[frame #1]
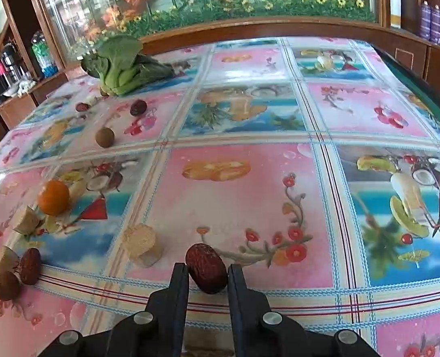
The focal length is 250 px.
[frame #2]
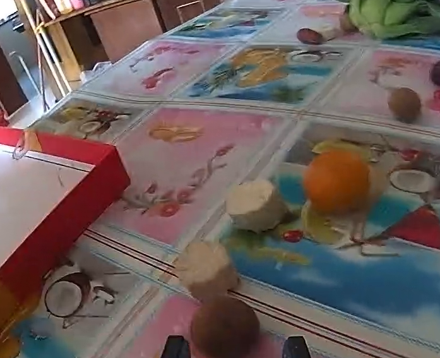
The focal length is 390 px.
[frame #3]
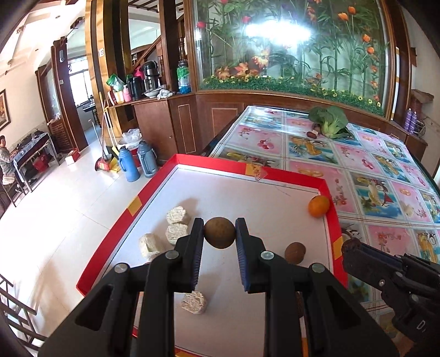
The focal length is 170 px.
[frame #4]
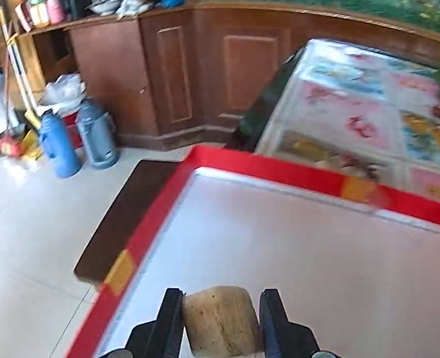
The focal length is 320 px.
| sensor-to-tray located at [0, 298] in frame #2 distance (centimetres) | 18.0 |
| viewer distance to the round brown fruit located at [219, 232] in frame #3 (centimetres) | 10.7 |
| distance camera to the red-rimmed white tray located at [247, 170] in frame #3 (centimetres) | 26.2 |
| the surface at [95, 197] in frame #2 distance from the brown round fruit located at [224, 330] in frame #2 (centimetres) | 13.6 |
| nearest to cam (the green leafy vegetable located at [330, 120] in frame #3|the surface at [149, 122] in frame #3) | green leafy vegetable located at [330, 120] in frame #3 |
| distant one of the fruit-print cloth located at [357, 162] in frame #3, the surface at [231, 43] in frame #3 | surface at [231, 43] in frame #3 |
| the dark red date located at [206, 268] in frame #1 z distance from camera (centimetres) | 11.3 |
